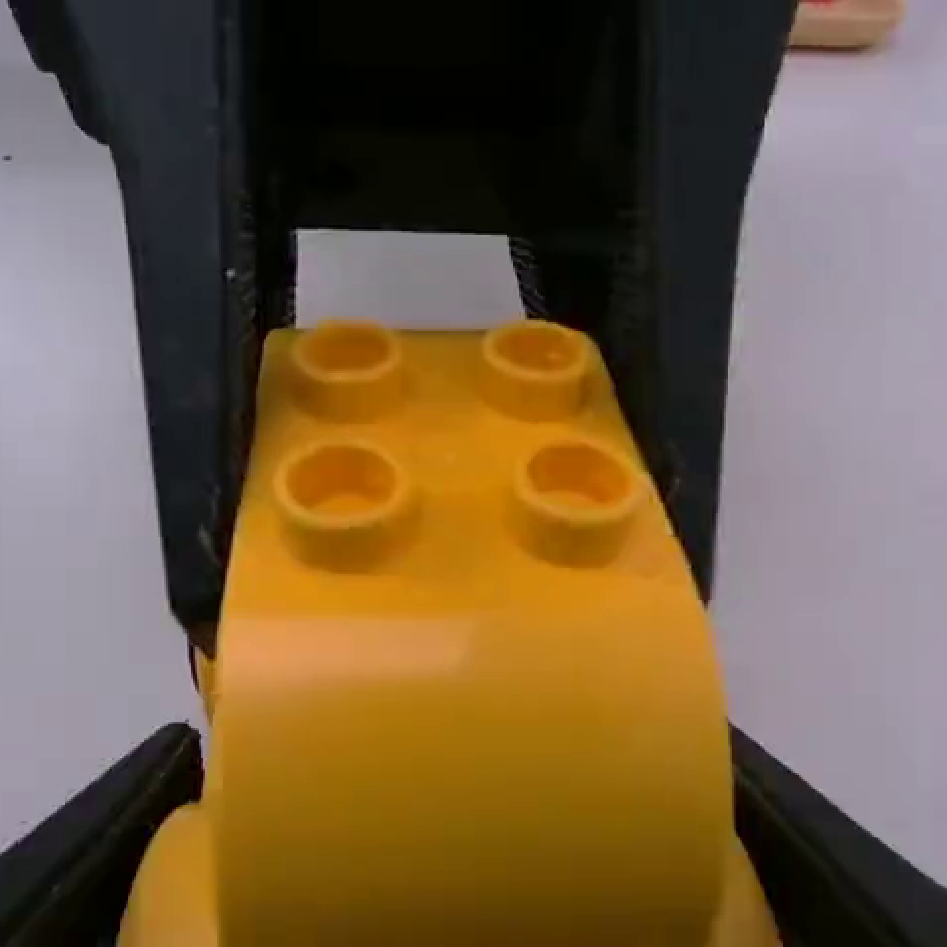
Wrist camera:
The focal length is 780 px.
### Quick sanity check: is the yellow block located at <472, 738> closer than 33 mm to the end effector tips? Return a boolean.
False

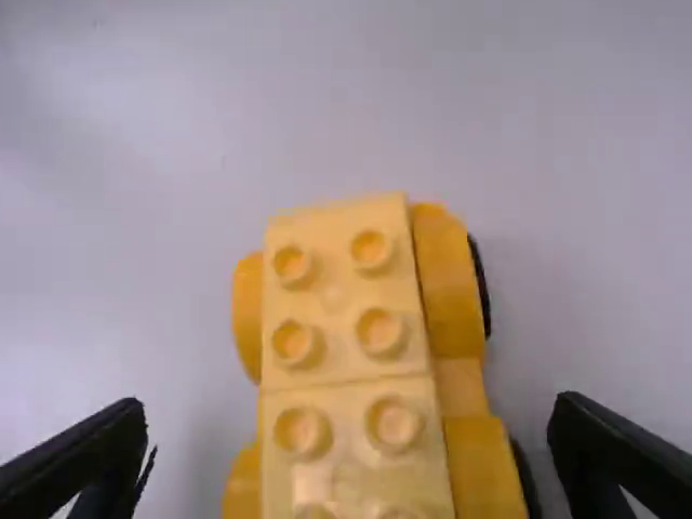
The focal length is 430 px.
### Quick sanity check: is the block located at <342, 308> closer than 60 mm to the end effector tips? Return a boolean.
True

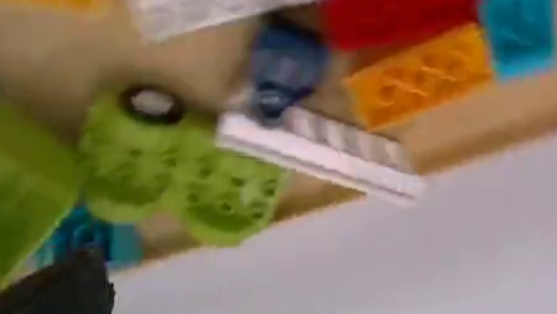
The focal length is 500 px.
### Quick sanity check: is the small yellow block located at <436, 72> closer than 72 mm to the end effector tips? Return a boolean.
False

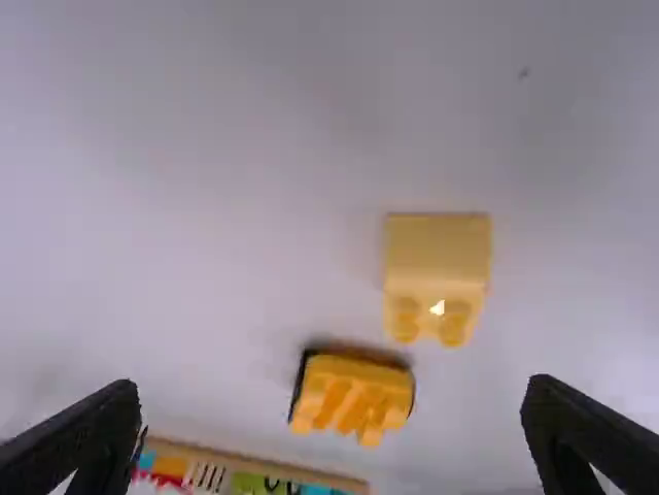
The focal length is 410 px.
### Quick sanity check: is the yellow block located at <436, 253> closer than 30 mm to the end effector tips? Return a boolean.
False

